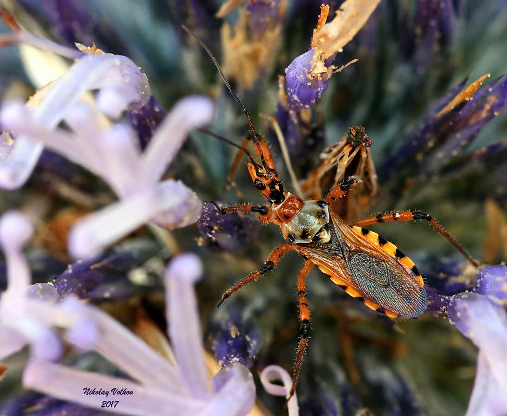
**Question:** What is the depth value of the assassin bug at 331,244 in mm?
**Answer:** 62 mm.

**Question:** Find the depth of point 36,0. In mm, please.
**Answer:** 64 mm.

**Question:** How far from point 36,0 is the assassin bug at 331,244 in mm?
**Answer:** 27 mm.

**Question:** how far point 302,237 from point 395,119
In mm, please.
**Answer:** 13 mm.

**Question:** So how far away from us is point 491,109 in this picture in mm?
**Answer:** 56 mm.

